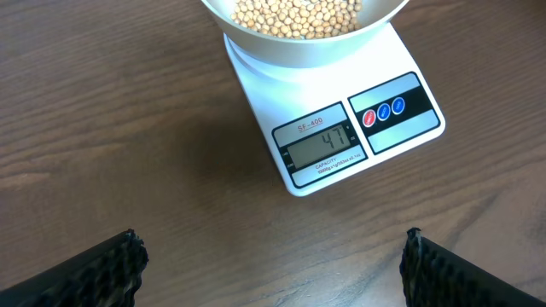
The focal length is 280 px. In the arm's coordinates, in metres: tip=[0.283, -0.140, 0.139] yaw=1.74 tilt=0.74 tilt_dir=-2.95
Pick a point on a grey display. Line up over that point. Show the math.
Grey display: at (327, 141)
Where the gripper would land: (277, 241)
Error right in the picture ≈ 0.042 m
Error up in the picture ≈ 0.081 m
Picture right, in the arm's axes = (cos(yaw), sin(yaw)) = (cos(1.74), sin(1.74)) = (-0.168, 0.986)
Picture up, in the arm's axes = (-sin(yaw), cos(yaw)) = (-0.986, -0.168)
Move = error right · picture right + error up · picture up = 0.042 · (-0.168, 0.986) + 0.081 · (-0.986, -0.168) = (-0.087, 0.028) m
Target = tip + move = (0.283, -0.140) + (-0.087, 0.028) = (0.196, -0.112) m
Distance to move = √((-0.087)² + 0.028²) = 0.091 m
Lined up to begin with (within 0.02 m)? 0.091 ≥ 0.02, so no
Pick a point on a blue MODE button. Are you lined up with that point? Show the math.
Blue MODE button: at (398, 103)
Where the gripper would land: (277, 241)
Error right in the picture ≈ 0.107 m
Error up in the picture ≈ 0.116 m
Picture right, in the arm's axes = (cos(yaw), sin(yaw)) = (cos(1.74), sin(1.74)) = (-0.168, 0.986)
Picture up, in the arm's axes = (-sin(yaw), cos(yaw)) = (-0.986, -0.168)
Move = error right · picture right + error up · picture up = 0.107 · (-0.168, 0.986) + 0.116 · (-0.986, -0.168) = (-0.132, 0.086) m
Target = tip + move = (0.283, -0.140) + (-0.132, 0.086) = (0.151, -0.054) m
Distance to move = √((-0.132)² + 0.086²) = 0.158 m
Lined up (within 0.02 m)? 0.158 ≥ 0.02, so no
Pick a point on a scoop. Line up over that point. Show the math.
Scoop: at (302, 54)
Where the gripper would land: (277, 241)
Error right in the picture ≈ 0.017 m
Error up in the picture ≈ 0.118 m
Picture right, in the arm's axes = (cos(yaw), sin(yaw)) = (cos(1.74), sin(1.74)) = (-0.168, 0.986)
Picture up, in the arm's axes = (-sin(yaw), cos(yaw)) = (-0.986, -0.168)
Move = error right · picture right + error up · picture up = 0.017 · (-0.168, 0.986) + 0.118 · (-0.986, -0.168) = (-0.119, -0.003) m
Target = tip + move = (0.283, -0.140) + (-0.119, -0.003) = (0.164, -0.143) m
Distance to move = √((-0.119)² + (-0.003)²) = 0.119 m
Lined up to begin with (within 0.02 m)? 0.119 ≥ 0.02, so no
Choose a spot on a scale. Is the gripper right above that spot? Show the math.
Scale: at (345, 112)
Where the gripper would land: (277, 241)
Error right in the picture ≈ 0.060 m
Error up in the picture ≈ 0.107 m
Picture right, in the arm's axes = (cos(yaw), sin(yaw)) = (cos(1.74), sin(1.74)) = (-0.168, 0.986)
Picture up, in the arm's axes = (-sin(yaw), cos(yaw)) = (-0.986, -0.168)
Move = error right · picture right + error up · picture up = 0.060 · (-0.168, 0.986) + 0.107 · (-0.986, -0.168) = (-0.116, 0.041) m
Target = tip + move = (0.283, -0.140) + (-0.116, 0.041) = (0.167, -0.099) m
Distance to move = √((-0.116)² + 0.041²) = 0.123 m
Lined up (within 0.02 m)? 0.123 ≥ 0.02, so no
